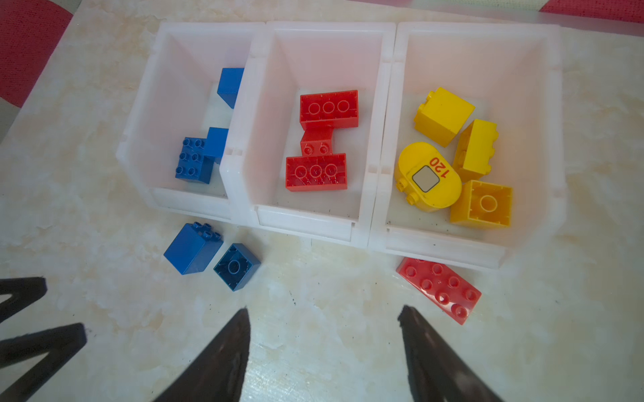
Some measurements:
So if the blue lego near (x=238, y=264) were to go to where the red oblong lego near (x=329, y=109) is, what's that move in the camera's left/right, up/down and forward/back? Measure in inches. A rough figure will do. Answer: 4 inches right; 6 inches up; 1 inch forward
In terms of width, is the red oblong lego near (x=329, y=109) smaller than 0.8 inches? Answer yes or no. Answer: no
